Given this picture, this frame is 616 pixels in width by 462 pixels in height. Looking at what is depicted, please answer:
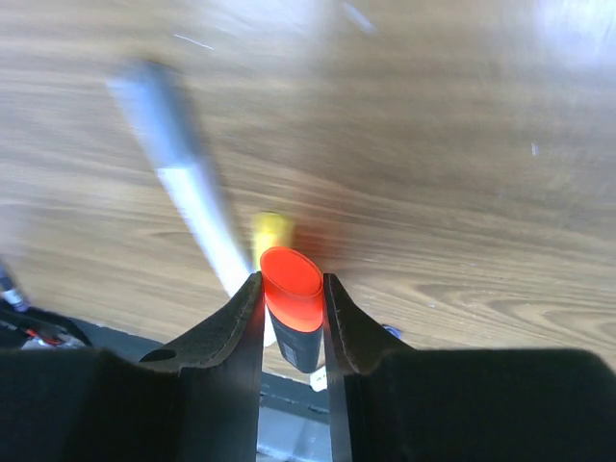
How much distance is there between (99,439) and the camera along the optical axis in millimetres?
38

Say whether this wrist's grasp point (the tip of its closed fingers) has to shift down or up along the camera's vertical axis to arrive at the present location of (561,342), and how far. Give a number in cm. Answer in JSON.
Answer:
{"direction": "down", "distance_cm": 2.8}

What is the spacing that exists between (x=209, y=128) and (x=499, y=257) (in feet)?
0.353

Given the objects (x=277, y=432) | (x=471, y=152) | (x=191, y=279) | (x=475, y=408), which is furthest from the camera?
(x=277, y=432)

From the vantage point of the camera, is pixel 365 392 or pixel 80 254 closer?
pixel 365 392

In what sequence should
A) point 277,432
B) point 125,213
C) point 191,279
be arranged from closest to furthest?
point 125,213
point 191,279
point 277,432

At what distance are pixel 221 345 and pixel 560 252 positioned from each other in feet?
0.359

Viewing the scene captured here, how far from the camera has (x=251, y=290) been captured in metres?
0.125

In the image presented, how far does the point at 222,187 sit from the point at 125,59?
52mm

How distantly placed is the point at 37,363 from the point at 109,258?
0.699 ft

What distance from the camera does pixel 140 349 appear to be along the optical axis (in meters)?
0.372

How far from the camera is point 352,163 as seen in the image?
0.116 metres

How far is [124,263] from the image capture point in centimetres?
22.5

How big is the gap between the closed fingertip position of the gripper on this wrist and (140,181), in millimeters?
76

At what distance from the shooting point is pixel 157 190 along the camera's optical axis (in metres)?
0.156

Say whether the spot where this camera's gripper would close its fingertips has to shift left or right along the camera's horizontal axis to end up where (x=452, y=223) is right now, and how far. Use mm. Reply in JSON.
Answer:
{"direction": "right", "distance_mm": 53}

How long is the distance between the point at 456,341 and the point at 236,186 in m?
0.132

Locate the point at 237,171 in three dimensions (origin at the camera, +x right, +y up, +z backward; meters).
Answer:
(-0.026, 0.022, -0.134)

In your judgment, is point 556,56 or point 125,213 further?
point 125,213

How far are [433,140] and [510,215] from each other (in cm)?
3.7

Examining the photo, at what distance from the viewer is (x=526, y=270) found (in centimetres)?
13.3

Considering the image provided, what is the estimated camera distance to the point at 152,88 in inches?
4.20

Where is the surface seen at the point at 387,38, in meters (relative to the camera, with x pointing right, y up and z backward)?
(0.017, 0.044, -0.085)

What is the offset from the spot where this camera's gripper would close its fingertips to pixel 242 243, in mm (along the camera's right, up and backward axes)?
(-24, 15, -17)

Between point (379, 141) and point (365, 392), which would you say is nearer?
point (365, 392)

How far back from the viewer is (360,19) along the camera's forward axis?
0.083 metres

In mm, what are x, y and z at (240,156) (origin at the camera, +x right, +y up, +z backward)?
(-24, 26, -127)
